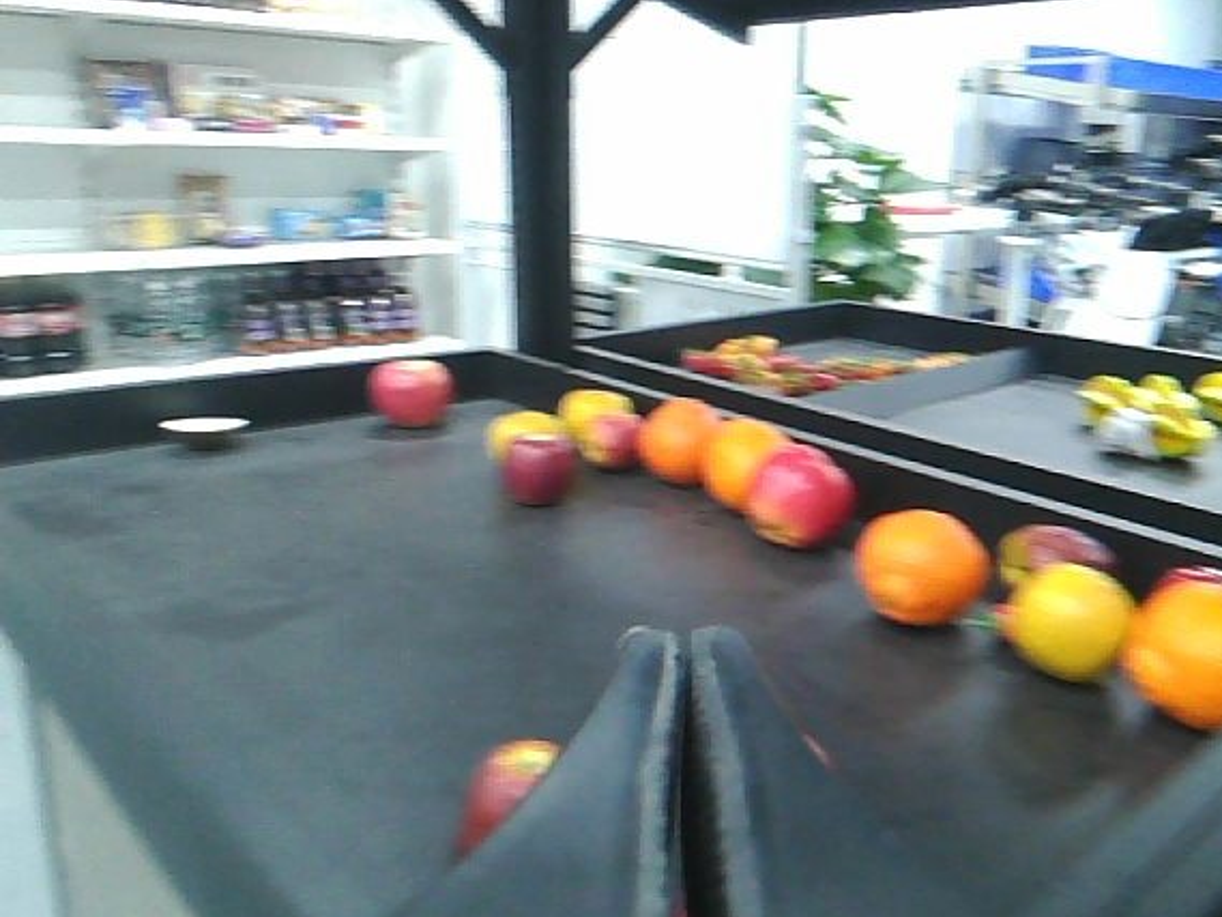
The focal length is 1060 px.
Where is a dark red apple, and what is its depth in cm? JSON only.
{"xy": [799, 503], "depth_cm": 95.5}
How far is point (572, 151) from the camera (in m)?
1.456
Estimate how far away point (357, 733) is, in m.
0.660
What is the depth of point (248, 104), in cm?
291.3
